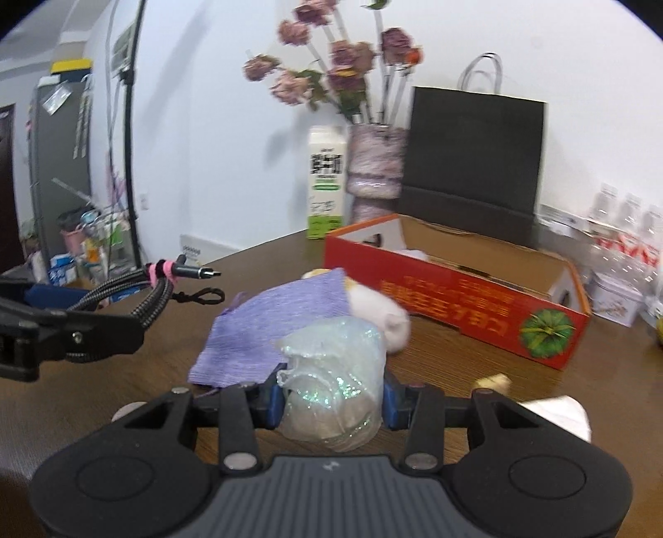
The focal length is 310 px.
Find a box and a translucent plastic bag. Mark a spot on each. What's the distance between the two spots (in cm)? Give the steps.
Box: at (519, 299), depth ≈ 26.6 cm
Translucent plastic bag: at (332, 382), depth ≈ 10.8 cm
Difference in the image plane ≈ 18.7 cm
Depth difference = 26.6 - 10.8 = 15.8 cm
Distance = sqrt(difference in the image plane^2 + depth difference^2) = sqrt(18.7^2 + 15.8^2) = 24.5 cm
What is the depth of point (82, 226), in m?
1.382
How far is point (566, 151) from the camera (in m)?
0.418
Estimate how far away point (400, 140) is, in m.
0.515
